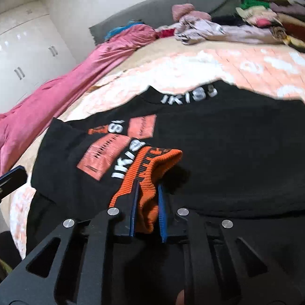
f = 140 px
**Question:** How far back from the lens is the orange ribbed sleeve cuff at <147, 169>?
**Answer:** 4.5 in

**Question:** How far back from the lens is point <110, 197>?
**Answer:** 5.2 in

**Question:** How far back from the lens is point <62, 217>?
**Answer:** 5.8 in

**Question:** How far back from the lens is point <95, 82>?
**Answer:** 26.7 in

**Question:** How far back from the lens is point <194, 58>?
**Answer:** 14.5 in

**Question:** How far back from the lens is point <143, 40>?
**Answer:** 42.5 in

